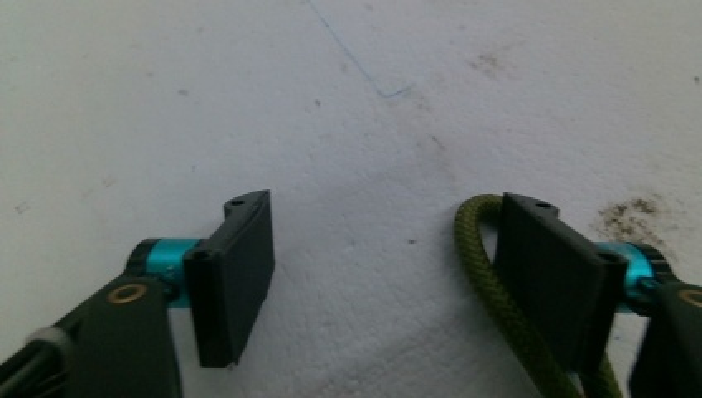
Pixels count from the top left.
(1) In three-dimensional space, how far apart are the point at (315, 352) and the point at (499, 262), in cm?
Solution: 5.5
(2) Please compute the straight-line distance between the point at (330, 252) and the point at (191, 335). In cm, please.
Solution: 4.2
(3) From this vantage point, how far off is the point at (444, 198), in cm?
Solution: 11.5
